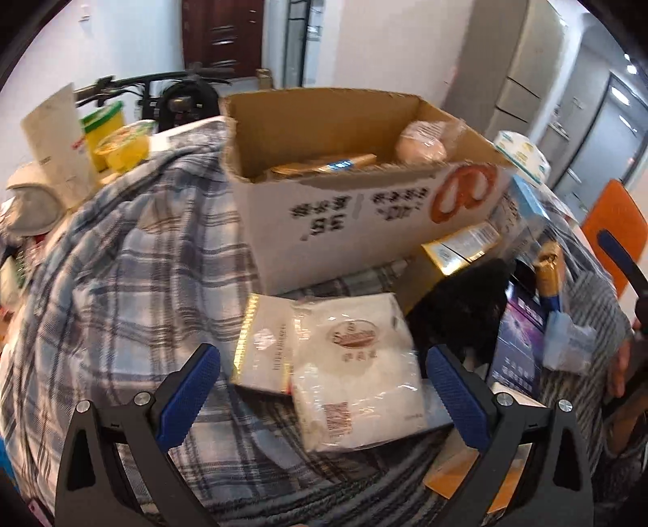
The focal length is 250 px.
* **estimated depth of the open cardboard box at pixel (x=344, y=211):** 12.7cm
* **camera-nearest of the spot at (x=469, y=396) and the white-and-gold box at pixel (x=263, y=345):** the spot at (x=469, y=396)
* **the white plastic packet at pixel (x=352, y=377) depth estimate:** 10.4cm
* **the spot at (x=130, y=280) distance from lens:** 14.1cm
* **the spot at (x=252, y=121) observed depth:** 17.6cm
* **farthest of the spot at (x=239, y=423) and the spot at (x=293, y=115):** the spot at (x=293, y=115)
